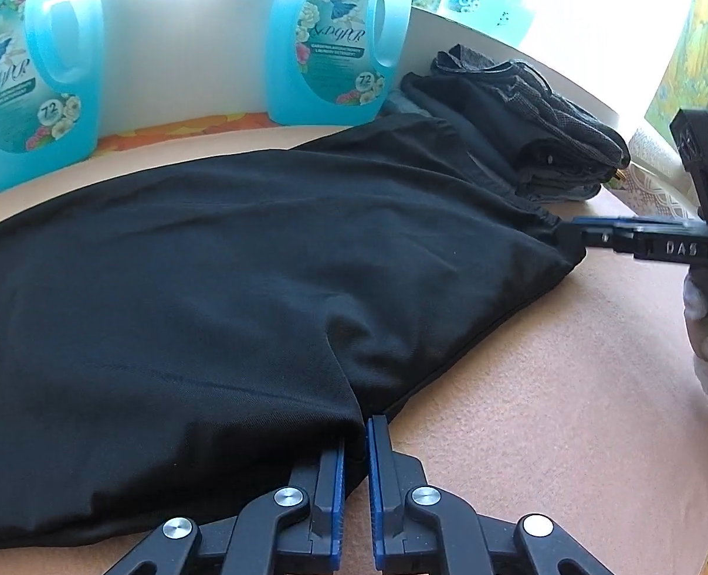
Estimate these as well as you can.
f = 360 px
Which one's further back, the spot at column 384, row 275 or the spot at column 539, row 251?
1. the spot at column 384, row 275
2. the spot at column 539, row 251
2
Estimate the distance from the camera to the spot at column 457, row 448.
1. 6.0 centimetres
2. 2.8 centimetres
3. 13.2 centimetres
3
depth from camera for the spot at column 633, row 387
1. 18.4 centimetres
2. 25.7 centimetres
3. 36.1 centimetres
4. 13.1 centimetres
1
